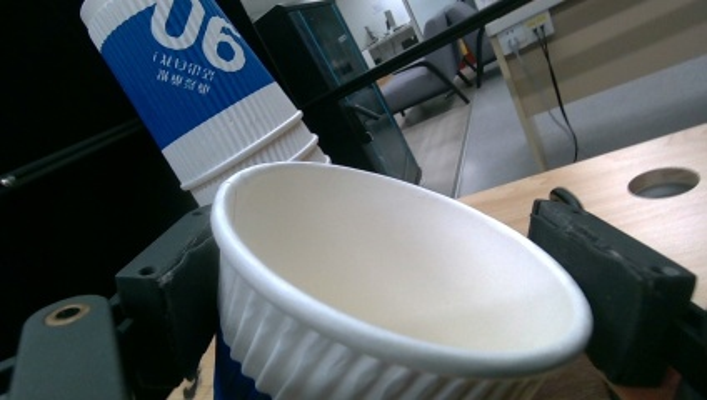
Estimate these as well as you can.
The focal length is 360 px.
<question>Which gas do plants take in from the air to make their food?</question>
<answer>Carbon dioxide</answer>
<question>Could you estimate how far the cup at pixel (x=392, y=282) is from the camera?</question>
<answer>97 mm</answer>
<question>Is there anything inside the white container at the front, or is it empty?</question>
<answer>It looks empty</answer>
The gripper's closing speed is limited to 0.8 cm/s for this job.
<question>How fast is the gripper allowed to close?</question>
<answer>It may close at up to 0.8 cm/s.</answer>
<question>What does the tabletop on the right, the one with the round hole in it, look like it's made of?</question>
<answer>Light-coloured wood</answer>
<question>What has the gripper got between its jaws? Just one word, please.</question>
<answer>Cup</answer>
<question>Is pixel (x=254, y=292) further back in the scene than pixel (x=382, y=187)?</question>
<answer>nope</answer>
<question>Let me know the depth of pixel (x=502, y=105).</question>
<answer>2694 mm</answer>
